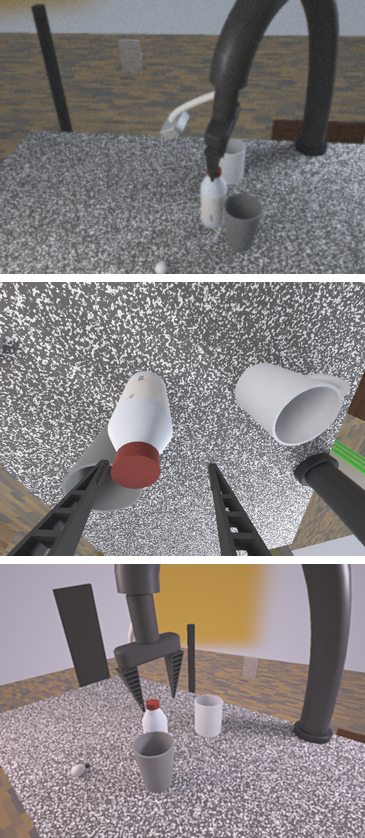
> how far past the bottle near (140, 430) is the mug near (302, 412), depth-wise
Use cm.
9.7cm
> Give me the depth of the spot at (97, 316). Use cm.
17.4cm
> Could you check if the spot at (28, 525) is closer to the camera than 100cm?
No
> How far back from the lens is the spot at (290, 409) (cm)?
22.3cm
> Of the spot at (153, 552) and the spot at (340, 349), is the latter farther from the camera?
No
> Verify: the spot at (315, 422) has smaller depth from the camera than the spot at (128, 522).
Yes
> Find the real distance, not the image one, between the mug near (302, 412) and the spot at (97, 316). Use cm.
27.1cm
> What is the direct line distance between the bottle near (140, 430) and the spot at (153, 552) (cm)?
54.2cm
